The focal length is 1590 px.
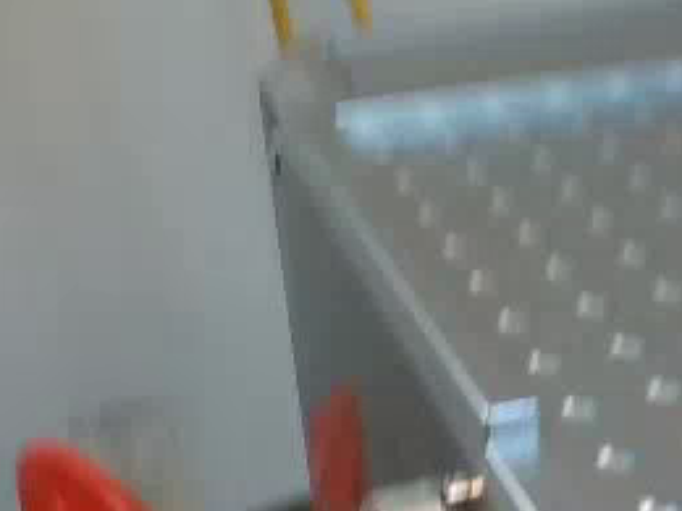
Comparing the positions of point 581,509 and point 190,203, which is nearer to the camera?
point 581,509

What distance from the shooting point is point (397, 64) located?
15.79 inches

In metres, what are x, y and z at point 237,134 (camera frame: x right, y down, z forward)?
(-0.044, -0.052, 0.720)

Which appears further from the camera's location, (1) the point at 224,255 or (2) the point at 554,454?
(1) the point at 224,255

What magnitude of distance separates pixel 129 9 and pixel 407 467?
0.395m

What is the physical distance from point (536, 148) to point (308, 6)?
344mm

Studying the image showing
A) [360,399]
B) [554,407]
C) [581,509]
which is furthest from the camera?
[360,399]

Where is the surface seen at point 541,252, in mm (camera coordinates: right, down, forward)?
(41, -1, 326)

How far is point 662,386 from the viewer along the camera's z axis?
281mm

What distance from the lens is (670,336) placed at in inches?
11.62

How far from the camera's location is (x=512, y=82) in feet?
1.267

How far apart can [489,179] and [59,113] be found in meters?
0.373

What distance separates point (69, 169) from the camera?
2.325 feet

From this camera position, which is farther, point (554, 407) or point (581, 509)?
point (554, 407)

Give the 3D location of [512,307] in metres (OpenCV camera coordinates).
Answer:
(0.033, 0.010, 0.307)

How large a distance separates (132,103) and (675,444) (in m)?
0.470

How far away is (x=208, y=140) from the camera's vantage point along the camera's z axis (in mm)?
718

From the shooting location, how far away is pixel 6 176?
0.703 m

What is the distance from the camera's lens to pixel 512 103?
0.378 m

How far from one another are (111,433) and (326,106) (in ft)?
1.185

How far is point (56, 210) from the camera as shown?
2.348ft

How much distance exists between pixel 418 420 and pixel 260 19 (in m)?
0.410

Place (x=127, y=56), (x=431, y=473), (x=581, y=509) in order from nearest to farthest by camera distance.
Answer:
(x=581, y=509)
(x=431, y=473)
(x=127, y=56)
